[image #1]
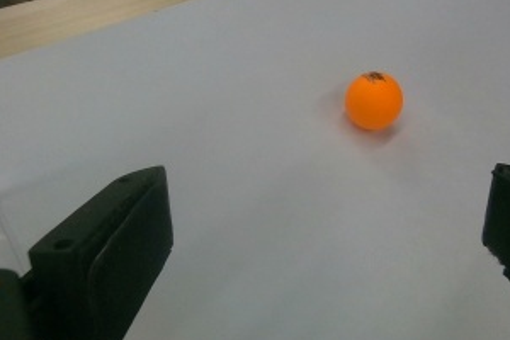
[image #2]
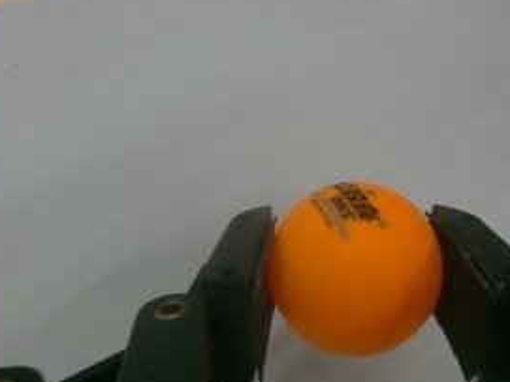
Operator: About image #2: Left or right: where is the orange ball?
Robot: right
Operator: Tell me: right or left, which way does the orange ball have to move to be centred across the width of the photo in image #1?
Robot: left
